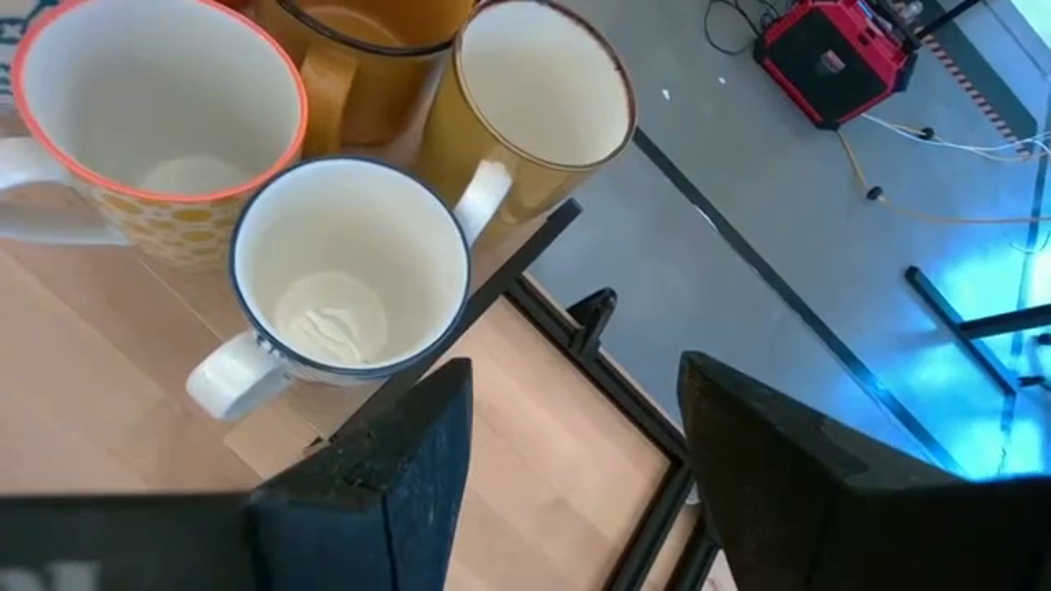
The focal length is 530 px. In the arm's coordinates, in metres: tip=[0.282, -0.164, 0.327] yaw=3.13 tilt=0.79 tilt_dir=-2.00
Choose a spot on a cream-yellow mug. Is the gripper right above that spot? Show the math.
Cream-yellow mug: at (542, 99)
Where the gripper would land: (375, 460)
Gap right in the image ≈ 0.031 m
Gap up in the image ≈ 0.150 m
Image right, in the arm's axes = (cos(yaw), sin(yaw)) = (cos(3.13), sin(3.13)) = (-1.000, 0.012)
Image up, in the arm's axes = (-sin(yaw), cos(yaw)) = (-0.012, -1.000)
Move = gap right × image right + gap up × image up = 0.031 × (-1.000, 0.012) + 0.150 × (-0.012, -1.000) = (-0.033, -0.150) m
Goal = tip + move = (0.282, -0.164) + (-0.033, -0.150) = (0.249, -0.314) m
Distance to move = √((-0.033)² + (-0.150)²) = 0.154 m
Lined up (within 0.02 m)? 0.154 ≥ 0.02, so no
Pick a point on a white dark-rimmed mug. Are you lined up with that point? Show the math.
White dark-rimmed mug: at (350, 270)
Where the gripper would land: (375, 460)
Gap right in the image ≈ -0.042 m
Gap up in the image ≈ 0.076 m
Image right, in the arm's axes = (cos(yaw), sin(yaw)) = (cos(3.13), sin(3.13)) = (-1.000, 0.012)
Image up, in the arm's axes = (-sin(yaw), cos(yaw)) = (-0.012, -1.000)
Move = gap right × image right + gap up × image up = -0.042 × (-1.000, 0.012) + 0.076 × (-0.012, -1.000) = (0.041, -0.077) m
Goal = tip + move = (0.282, -0.164) + (0.041, -0.077) = (0.323, -0.241) m
Distance to move = √(0.041² + (-0.077)²) = 0.087 m
Lined up (within 0.02 m)? 0.087 ≥ 0.02, so no
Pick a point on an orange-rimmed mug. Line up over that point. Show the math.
Orange-rimmed mug: at (156, 122)
Where the gripper would land: (375, 460)
Gap right in the image ≈ -0.133 m
Gap up in the image ≈ 0.136 m
Image right, in the arm's axes = (cos(yaw), sin(yaw)) = (cos(3.13), sin(3.13)) = (-1.000, 0.012)
Image up, in the arm's axes = (-sin(yaw), cos(yaw)) = (-0.012, -1.000)
Move = gap right × image right + gap up × image up = -0.133 × (-1.000, 0.012) + 0.136 × (-0.012, -1.000) = (0.131, -0.138) m
Goal = tip + move = (0.282, -0.164) + (0.131, -0.138) = (0.413, -0.302) m
Distance to move = √(0.131² + (-0.138)²) = 0.190 m
Lined up already (within 0.02 m)? 0.190 ≥ 0.02, so no
